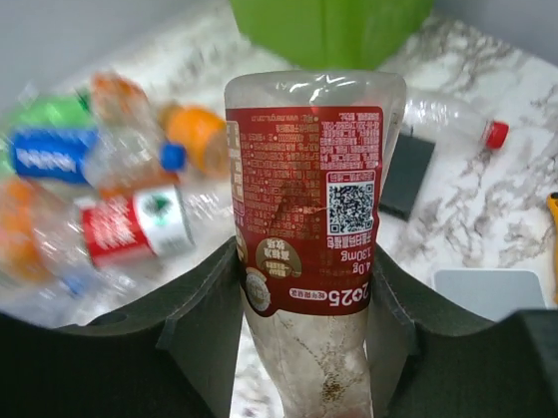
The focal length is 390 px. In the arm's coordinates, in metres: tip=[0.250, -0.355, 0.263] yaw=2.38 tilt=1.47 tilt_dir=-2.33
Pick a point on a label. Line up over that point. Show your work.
Label: at (305, 163)
Going straight down, the gripper lands at: (304, 247)
Gap right in the picture ≈ 0.006 m
Gap up in the picture ≈ -0.007 m, after correcting for the viewing angle (in raw pixels, the point is above the landing spot)
Picture right, in the arm's axes = (cos(yaw), sin(yaw)) = (cos(2.38), sin(2.38)) = (-0.724, 0.690)
Picture up, in the arm's axes = (-sin(yaw), cos(yaw)) = (-0.690, -0.724)
Move = gap right * picture right + gap up * picture up = 0.006 * (-0.724, 0.690) + (-0.007) * (-0.690, -0.724) = (0.000, 0.009) m
New position = tip + move = (0.250, -0.355) + (0.000, 0.009) = (0.250, -0.346) m
Length of the move = sqrt(0.000^2 + 0.009^2) = 0.009 m
Lined up before moving (within 0.02 m)? 0.009 < 0.02, so yes
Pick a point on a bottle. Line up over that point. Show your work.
Bottle: at (193, 127)
Going straight down, the gripper lands at: (304, 247)
Gap right in the picture ≈ -0.144 m
Gap up in the picture ≈ 0.238 m
Picture right, in the arm's axes = (cos(yaw), sin(yaw)) = (cos(2.38), sin(2.38)) = (-0.724, 0.690)
Picture up, in the arm's axes = (-sin(yaw), cos(yaw)) = (-0.690, -0.724)
Move = gap right * picture right + gap up * picture up = -0.144 * (-0.724, 0.690) + 0.238 * (-0.690, -0.724) = (-0.060, -0.272) m
New position = tip + move = (0.250, -0.355) + (-0.060, -0.272) = (0.190, -0.627) m
Length of the move = sqrt((-0.060)^2 + (-0.272)^2) = 0.279 m
Lined up before moving (within 0.02 m)? 0.279 >= 0.02, so no
